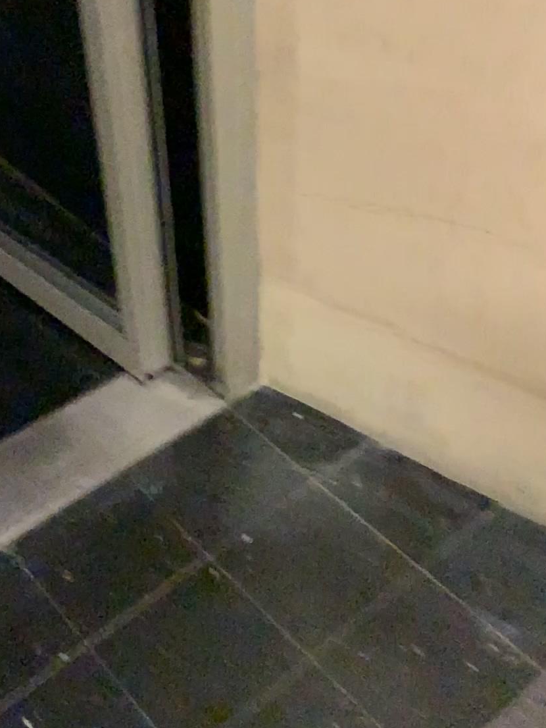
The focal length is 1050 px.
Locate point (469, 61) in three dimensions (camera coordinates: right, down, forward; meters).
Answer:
(0.21, -0.32, 1.11)

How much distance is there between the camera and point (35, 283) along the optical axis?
5.86ft

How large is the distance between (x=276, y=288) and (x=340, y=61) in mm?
385

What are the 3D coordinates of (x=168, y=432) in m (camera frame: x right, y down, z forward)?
(-0.16, 0.10, 1.61)

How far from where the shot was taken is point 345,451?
61.9 inches

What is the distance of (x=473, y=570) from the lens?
1.42 meters

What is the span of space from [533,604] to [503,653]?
0.09 metres

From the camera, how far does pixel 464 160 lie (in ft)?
3.91

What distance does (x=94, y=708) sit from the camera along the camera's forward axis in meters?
1.28

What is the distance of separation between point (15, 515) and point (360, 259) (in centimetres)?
61

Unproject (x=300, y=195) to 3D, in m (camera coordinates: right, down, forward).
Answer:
(0.04, -0.22, 1.38)

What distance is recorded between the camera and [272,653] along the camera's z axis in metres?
1.33

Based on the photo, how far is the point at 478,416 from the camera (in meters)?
1.44

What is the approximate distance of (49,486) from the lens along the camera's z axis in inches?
60.3

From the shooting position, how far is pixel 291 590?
4.58ft
